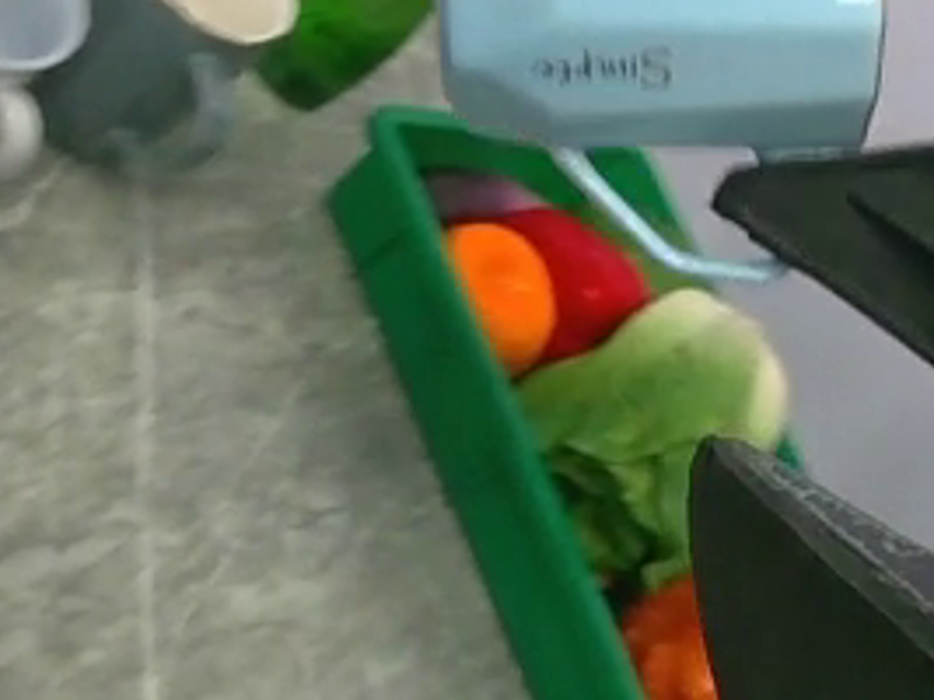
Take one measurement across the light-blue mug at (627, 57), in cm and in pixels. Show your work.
True size ~ 10.8 cm
Edge pixels: (442, 57), (879, 57)
Apparent size = 879 - 442 = 437 px
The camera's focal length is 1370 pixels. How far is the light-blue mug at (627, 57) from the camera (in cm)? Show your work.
Distance = focal length * true size / apparent size = 1370 * 10.8 / 437 = 33.9 cm
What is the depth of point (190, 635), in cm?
52.5
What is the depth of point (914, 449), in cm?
82.9
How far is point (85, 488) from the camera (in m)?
0.526
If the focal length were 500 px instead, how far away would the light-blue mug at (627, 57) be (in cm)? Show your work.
Distance = focal length * true size / apparent size = 500 * 10.8 / 437 = 12.4 cm
